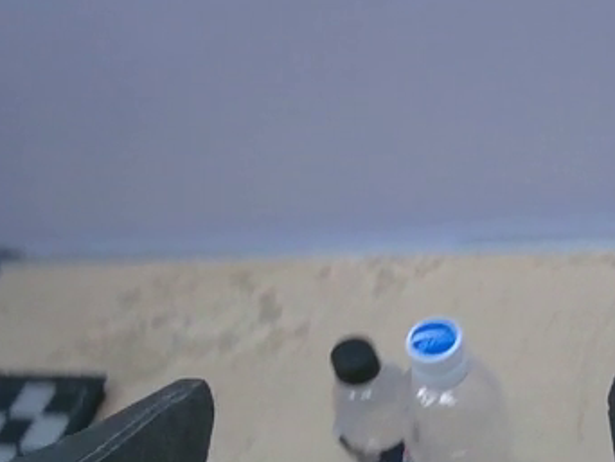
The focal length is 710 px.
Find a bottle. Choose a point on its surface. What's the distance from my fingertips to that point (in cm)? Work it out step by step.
Where the fingertips would meet: pixel (404, 394), depth ≈ 14.9 cm
Bottle: pixel (459, 446), depth ≈ 39.2 cm
Forward = object depth − fingertip depth = 39.2 − 14.9 = 24.3 cm
Right of the fingertips ≈ 2.8 cm
Down from the fingertips ≈ 5.8 cm
Total distance = √(forward² + right² + down²) = √(24.3² + 2.8² + 5.8²) = 25.1 cm
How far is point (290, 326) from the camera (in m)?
0.705
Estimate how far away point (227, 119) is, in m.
0.707
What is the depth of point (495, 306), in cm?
66.6
